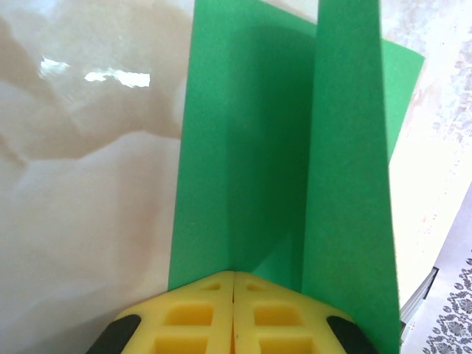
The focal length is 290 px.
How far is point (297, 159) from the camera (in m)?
0.092
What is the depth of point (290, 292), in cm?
7.5
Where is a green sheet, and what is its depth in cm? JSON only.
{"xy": [241, 208], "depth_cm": 8.1}
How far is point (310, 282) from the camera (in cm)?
7.5
